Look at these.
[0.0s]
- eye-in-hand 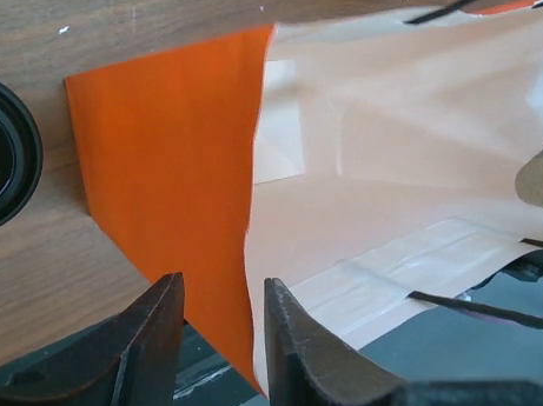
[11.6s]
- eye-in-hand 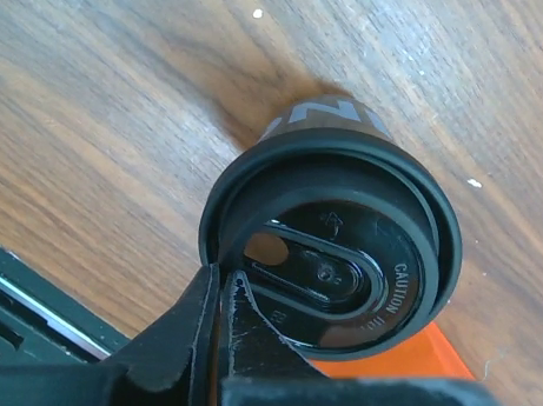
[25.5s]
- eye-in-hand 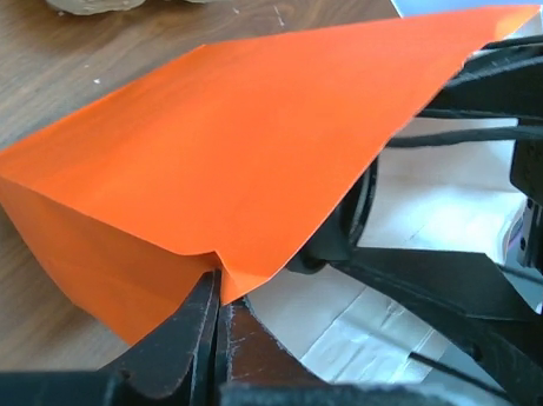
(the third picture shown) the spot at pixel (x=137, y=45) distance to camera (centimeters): 42.4
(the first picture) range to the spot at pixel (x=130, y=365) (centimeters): 7.7
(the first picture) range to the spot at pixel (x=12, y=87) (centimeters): 31.4
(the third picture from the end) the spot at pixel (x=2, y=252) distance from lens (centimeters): 32.7
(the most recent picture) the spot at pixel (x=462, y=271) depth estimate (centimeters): 20.6
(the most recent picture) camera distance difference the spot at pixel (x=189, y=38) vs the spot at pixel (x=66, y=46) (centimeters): 7.8
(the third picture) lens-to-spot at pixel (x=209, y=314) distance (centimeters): 10.4
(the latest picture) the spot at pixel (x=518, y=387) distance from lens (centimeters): 16.1
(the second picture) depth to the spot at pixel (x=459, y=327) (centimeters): 31.5
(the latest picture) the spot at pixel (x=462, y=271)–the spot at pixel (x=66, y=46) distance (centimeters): 35.5
